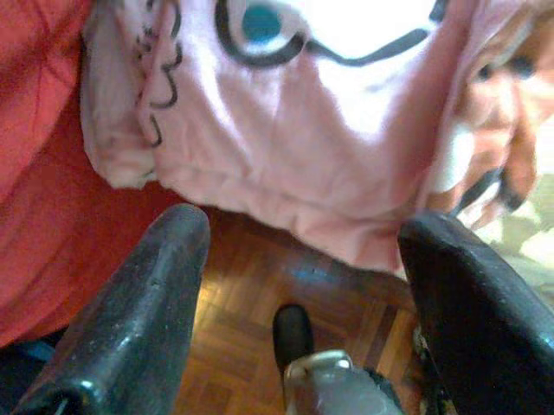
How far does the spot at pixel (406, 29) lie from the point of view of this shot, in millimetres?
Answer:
212 mm
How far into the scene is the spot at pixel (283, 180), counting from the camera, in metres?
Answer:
0.257 m
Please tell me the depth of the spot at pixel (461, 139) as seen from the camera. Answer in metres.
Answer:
0.167 m
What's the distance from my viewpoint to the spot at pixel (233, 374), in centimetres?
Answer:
64.2 cm
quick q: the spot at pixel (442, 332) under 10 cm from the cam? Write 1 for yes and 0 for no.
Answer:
1
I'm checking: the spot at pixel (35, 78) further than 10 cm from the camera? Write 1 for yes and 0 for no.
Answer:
1
